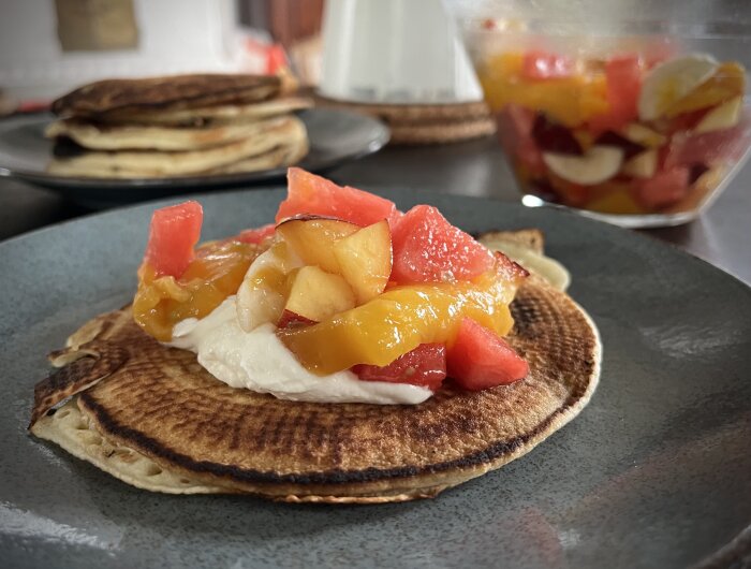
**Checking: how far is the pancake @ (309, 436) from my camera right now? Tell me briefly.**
Approximately 27.5 cm.

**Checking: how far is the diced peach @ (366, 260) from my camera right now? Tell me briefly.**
Approximately 29.1 cm.

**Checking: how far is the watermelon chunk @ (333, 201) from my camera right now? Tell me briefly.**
Approximately 31.7 cm.

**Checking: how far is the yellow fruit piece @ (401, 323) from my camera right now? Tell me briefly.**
Approximately 28.4 cm.

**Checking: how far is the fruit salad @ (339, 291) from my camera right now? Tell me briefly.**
Approximately 29.1 cm.

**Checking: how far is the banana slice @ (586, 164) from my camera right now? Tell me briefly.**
Approximately 43.8 cm.

